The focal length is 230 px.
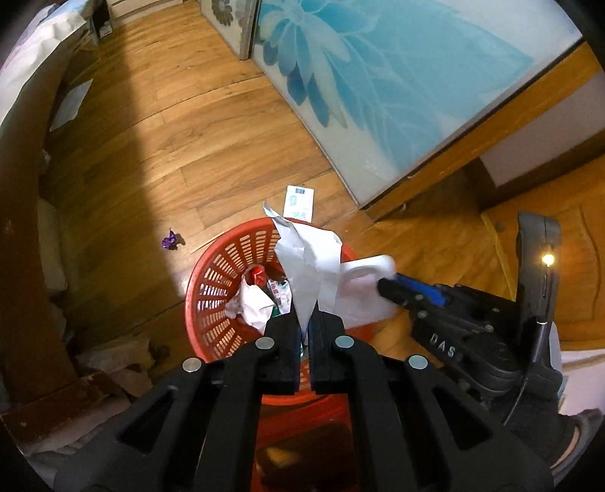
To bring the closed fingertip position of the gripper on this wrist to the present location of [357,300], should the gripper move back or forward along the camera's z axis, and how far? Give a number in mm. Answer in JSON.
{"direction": "forward", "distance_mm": 92}

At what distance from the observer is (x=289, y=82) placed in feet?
1.989

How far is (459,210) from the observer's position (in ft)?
2.562

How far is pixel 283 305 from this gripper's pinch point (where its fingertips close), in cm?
33.6

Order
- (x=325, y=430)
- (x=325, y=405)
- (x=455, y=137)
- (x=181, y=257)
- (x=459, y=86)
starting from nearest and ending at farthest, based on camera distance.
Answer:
1. (x=459, y=86)
2. (x=455, y=137)
3. (x=325, y=430)
4. (x=325, y=405)
5. (x=181, y=257)

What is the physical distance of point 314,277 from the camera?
119mm

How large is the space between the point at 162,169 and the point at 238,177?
228mm

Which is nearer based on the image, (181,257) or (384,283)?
(384,283)

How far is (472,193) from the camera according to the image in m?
0.832

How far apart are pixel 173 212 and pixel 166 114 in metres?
0.359

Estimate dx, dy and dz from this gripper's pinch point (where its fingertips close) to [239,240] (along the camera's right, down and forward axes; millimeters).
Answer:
(-94, -40, 214)

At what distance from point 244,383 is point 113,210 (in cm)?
68.1

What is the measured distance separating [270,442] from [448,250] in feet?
2.623

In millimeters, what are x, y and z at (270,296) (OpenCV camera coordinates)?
(-65, 106, 465)

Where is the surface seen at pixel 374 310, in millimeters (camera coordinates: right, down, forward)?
(74, 68, 224)

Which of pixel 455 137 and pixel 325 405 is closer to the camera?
pixel 455 137

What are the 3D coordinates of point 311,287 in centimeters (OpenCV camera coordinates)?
(0.4, 2.2, 11.4)

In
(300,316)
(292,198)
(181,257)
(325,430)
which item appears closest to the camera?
(300,316)

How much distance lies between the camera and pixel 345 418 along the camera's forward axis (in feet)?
1.211

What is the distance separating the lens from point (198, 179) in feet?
1.865

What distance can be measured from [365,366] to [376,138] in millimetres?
504

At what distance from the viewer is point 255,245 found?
1.309ft

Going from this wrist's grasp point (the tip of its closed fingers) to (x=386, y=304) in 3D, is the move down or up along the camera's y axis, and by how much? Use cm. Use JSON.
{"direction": "down", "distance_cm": 2.5}

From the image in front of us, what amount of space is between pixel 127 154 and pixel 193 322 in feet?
1.959

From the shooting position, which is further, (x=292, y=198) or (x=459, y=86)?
(x=292, y=198)

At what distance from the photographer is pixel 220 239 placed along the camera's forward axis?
0.310 metres

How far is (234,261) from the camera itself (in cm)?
40.8
